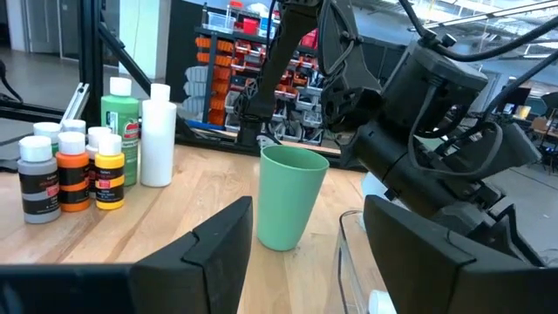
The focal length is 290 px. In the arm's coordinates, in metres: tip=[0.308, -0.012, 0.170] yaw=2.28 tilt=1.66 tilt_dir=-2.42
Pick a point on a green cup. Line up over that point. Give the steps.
Green cup: at (282, 208)
Going straight down, the gripper lands: below the image
Error right in the image ≈ 0.009 m
Error up in the image ≈ 0.212 m
Image right, in the arm's axes = (cos(yaw), sin(yaw)) = (cos(2.28), sin(2.28)) = (-0.651, 0.759)
Image up, in the arm's axes = (-sin(yaw), cos(yaw)) = (-0.759, -0.651)
Move = error right × image right + error up × image up = 0.009 × (-0.651, 0.759) + 0.212 × (-0.759, -0.651) = (-0.167, -0.131) m
New position = tip + move = (0.308, -0.012) + (-0.167, -0.131) = (0.141, -0.143) m
Length of the move = √((-0.167)² + (-0.131)²) = 0.212 m
Lined up before moving (within 0.02 m)? 0.212 ≥ 0.02, so no
